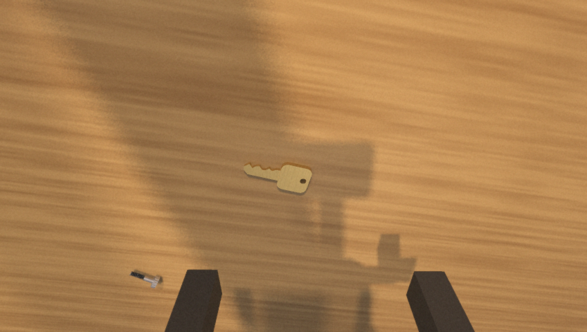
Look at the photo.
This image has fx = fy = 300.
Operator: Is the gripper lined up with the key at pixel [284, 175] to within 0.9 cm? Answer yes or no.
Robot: no
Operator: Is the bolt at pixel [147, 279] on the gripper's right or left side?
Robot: left
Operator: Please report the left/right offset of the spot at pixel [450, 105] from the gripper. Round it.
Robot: 8 cm to the right
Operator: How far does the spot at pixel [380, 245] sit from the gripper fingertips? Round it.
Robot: 11 cm
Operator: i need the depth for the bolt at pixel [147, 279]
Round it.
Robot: 24 cm
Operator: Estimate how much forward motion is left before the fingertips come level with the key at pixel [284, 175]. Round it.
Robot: 7 cm
